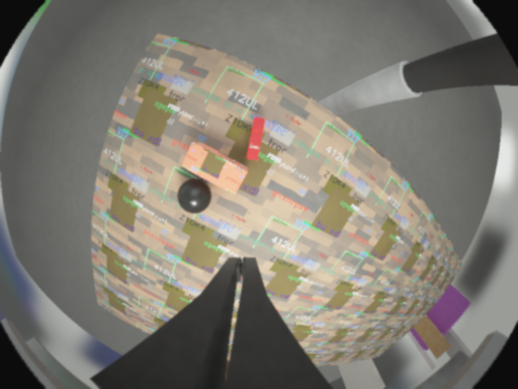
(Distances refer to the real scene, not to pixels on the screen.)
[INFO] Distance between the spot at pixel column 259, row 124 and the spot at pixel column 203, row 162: 10 cm
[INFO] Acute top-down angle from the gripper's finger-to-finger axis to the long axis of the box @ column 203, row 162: 31 degrees
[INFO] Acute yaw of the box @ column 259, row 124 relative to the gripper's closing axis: 78 degrees
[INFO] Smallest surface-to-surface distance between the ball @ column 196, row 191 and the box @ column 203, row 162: 1 cm
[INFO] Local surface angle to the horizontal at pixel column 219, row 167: 0 degrees
